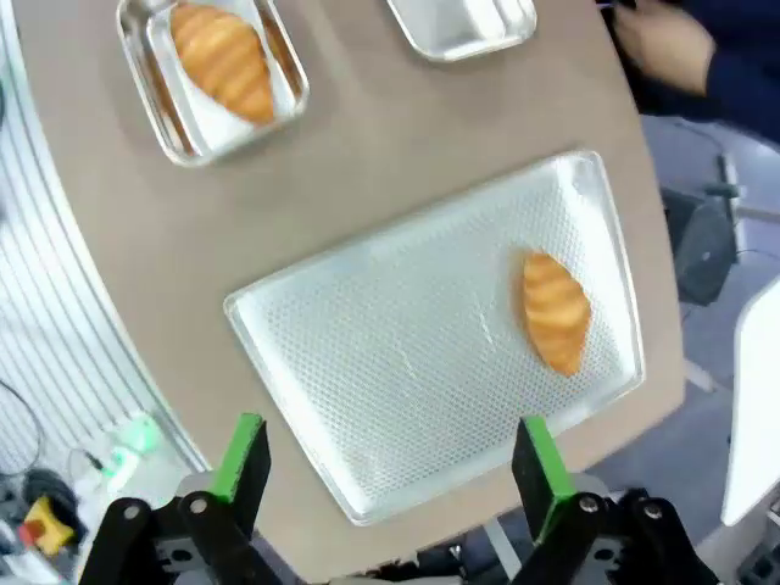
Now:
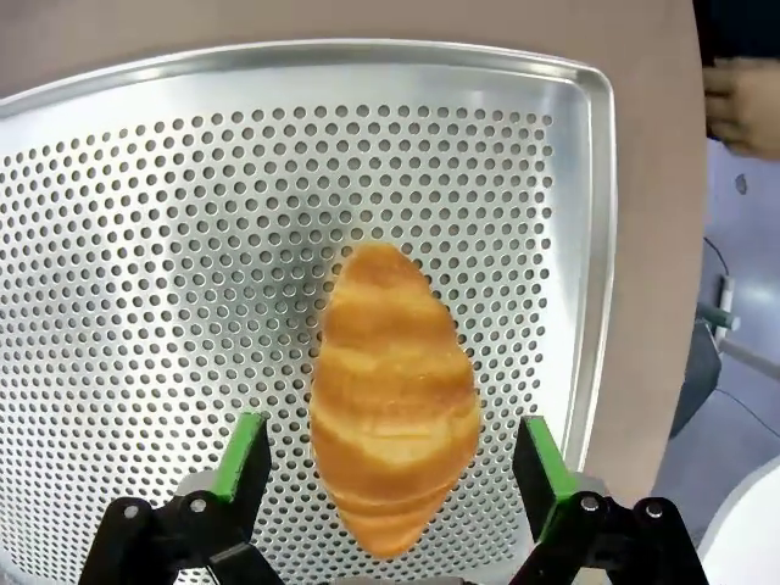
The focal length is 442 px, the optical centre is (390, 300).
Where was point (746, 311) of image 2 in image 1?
[753, 175]
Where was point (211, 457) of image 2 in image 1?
[483, 360]
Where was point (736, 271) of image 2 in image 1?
[730, 146]
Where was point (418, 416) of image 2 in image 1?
[567, 303]
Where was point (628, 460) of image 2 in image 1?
[657, 306]
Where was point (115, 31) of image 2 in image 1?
[393, 195]
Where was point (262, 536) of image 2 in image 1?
[510, 393]
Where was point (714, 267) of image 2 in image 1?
[710, 150]
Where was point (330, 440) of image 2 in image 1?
[540, 324]
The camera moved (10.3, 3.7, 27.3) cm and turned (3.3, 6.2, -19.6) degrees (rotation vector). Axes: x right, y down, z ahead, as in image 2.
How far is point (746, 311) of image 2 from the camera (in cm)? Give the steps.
In image 1: (753, 175)
Lens distortion: too large to triangulate
Depth by eye: about 141.9 cm
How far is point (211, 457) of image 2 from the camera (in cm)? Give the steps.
In image 1: (483, 360)
Lens distortion: too large to triangulate
Depth by eye: about 18.9 cm
